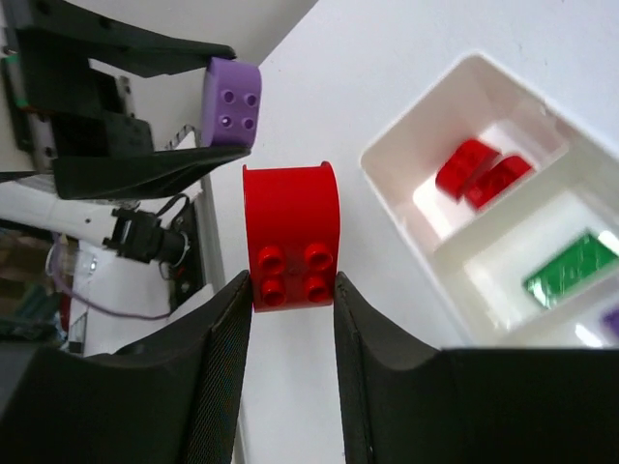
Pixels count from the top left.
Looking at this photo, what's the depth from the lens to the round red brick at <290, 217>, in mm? around 128 mm
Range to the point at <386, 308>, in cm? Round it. around 41 cm
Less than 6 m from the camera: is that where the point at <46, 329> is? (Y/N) Y
